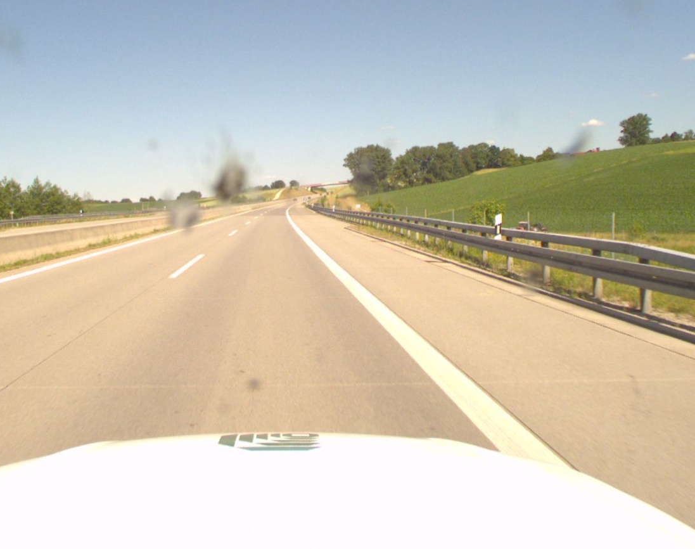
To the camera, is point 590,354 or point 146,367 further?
point 590,354

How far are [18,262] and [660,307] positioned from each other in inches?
560

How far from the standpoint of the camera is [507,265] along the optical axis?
1431cm

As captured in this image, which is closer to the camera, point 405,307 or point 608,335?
point 608,335

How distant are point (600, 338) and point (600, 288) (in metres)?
3.22

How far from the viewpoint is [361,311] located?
8935mm

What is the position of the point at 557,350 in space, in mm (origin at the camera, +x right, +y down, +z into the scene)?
(2048, 716, 6725)

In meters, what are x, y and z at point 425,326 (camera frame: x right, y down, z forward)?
(0.88, 0.59, 7.90)

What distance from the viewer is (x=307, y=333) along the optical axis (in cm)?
734

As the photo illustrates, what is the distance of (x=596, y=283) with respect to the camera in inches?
407

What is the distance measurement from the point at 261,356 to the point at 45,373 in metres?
2.06

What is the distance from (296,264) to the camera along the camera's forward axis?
50.8ft

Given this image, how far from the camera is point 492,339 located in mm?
7202

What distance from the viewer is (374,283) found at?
11884mm

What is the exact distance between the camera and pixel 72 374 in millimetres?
5400

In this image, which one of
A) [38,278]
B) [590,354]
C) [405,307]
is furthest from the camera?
[38,278]

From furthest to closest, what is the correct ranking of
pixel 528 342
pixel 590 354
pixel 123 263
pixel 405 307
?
pixel 123 263
pixel 405 307
pixel 528 342
pixel 590 354

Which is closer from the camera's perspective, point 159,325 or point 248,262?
point 159,325

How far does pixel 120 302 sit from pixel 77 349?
322cm

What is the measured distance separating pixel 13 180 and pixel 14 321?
5780 cm

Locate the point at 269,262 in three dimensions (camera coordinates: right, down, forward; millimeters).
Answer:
(-2175, -349, 16345)

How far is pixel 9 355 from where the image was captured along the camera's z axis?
19.7 feet

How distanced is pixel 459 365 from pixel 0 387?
4073 mm
